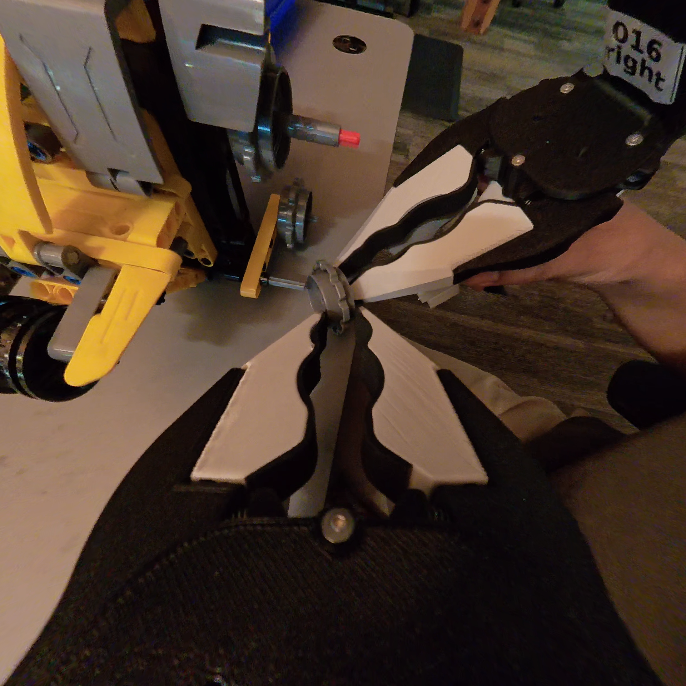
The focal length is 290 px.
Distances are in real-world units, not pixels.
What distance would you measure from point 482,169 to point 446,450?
0.162 meters

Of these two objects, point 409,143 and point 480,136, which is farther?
point 409,143

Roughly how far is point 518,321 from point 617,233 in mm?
1024

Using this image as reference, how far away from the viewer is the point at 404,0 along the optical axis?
1.830 meters

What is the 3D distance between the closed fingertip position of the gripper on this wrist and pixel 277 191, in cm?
11.9

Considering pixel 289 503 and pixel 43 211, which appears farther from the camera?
pixel 289 503

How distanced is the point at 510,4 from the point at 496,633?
3.527m

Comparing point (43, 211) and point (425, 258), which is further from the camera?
point (425, 258)

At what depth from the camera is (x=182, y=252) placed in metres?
0.123

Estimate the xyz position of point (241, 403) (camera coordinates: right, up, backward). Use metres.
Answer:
(-0.029, -0.017, -0.082)

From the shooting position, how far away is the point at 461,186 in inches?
5.92

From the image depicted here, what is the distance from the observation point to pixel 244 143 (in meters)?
0.092

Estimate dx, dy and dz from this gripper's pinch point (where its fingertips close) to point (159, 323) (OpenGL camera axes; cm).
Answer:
(-10.2, -0.3, -0.8)

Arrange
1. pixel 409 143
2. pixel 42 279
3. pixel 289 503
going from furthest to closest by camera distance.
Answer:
1. pixel 409 143
2. pixel 289 503
3. pixel 42 279

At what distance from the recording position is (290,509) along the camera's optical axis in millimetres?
132

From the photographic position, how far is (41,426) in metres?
0.134

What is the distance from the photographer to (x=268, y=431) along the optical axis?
74 millimetres

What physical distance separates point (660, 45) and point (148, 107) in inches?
7.06

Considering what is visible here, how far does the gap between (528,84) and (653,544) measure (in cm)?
245.8

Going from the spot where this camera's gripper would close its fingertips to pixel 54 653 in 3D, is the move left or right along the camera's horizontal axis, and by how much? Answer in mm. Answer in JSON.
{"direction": "left", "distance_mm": 41}

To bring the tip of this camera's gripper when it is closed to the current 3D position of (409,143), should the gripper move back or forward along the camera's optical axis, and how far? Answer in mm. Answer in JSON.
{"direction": "forward", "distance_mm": 1196}

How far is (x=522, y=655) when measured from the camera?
39 mm

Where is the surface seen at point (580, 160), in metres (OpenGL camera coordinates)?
(0.108, 0.083, -0.131)

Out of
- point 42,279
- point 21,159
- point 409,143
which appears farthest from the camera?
point 409,143

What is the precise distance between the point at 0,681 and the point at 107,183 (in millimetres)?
175

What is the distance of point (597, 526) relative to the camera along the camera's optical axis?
0.150 metres

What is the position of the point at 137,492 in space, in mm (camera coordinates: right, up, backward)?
(-43, -31, -60)
